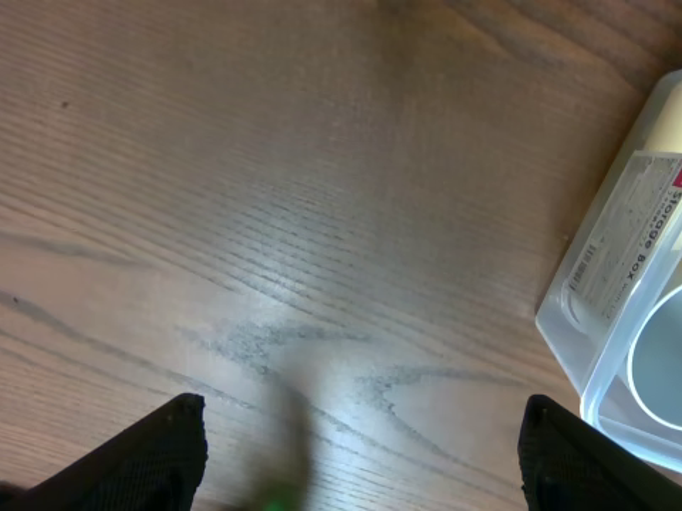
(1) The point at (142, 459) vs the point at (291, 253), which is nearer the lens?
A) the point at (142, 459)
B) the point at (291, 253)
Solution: A) the point at (142, 459)
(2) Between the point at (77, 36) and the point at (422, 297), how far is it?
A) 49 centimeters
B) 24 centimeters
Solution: B) 24 centimeters
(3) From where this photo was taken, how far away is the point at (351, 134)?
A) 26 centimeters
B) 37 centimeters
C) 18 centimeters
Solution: A) 26 centimeters
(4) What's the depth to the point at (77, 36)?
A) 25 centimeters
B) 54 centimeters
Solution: A) 25 centimeters
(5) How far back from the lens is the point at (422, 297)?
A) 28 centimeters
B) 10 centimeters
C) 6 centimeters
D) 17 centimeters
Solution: A) 28 centimeters
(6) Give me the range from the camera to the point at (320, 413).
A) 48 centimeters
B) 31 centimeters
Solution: B) 31 centimeters
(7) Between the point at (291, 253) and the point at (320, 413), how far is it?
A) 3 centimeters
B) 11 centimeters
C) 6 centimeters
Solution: B) 11 centimeters
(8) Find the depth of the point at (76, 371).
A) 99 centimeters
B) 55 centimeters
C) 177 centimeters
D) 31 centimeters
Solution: D) 31 centimeters
